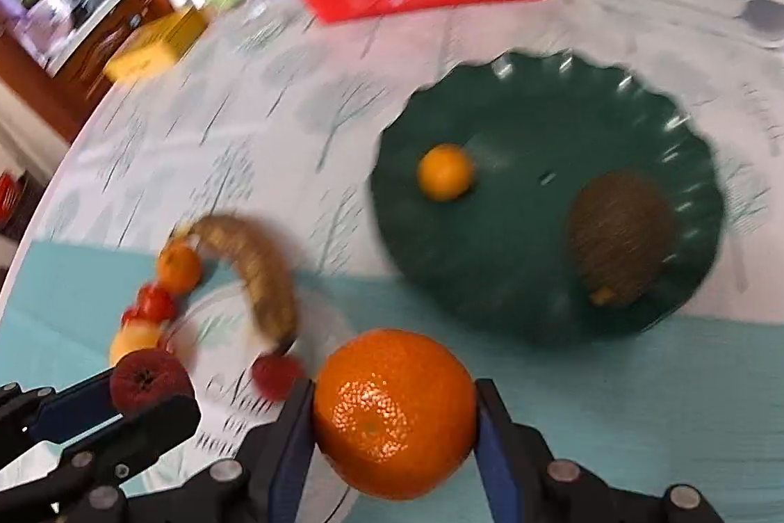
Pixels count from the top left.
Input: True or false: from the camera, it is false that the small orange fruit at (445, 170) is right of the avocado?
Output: true
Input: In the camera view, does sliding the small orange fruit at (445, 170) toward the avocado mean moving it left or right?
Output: right
